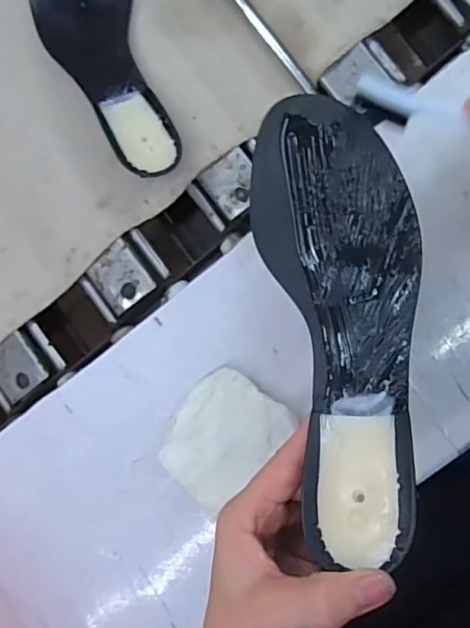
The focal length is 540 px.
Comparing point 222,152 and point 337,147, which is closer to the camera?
point 337,147

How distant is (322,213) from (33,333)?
0.319 m

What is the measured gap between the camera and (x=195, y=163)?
48.4cm

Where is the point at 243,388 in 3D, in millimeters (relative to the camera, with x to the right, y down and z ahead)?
(7, 57, 412)

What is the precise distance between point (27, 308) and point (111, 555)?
236 millimetres

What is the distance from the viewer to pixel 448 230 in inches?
15.47

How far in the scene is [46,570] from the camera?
0.470 m

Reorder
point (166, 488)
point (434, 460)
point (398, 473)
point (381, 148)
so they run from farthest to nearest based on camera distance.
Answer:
1. point (166, 488)
2. point (434, 460)
3. point (381, 148)
4. point (398, 473)

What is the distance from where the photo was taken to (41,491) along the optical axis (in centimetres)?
46.4

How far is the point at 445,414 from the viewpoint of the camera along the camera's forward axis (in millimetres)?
389

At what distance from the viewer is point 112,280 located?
0.502m

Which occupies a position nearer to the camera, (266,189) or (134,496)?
(266,189)

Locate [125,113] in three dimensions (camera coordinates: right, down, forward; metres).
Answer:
(-0.088, -0.164, 0.461)

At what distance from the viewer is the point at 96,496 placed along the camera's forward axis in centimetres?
45.6

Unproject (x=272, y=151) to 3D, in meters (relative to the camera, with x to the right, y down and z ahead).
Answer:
(0.024, -0.103, 0.344)

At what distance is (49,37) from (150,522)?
43.1cm

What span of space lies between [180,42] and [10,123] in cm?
17.4

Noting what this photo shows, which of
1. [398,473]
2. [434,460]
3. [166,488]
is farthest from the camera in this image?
[166,488]

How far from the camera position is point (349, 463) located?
0.855 feet

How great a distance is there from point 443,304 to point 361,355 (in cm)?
13.5

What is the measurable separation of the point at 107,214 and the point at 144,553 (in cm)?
29.5

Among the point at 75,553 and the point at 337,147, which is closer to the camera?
the point at 337,147

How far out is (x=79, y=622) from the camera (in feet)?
1.504
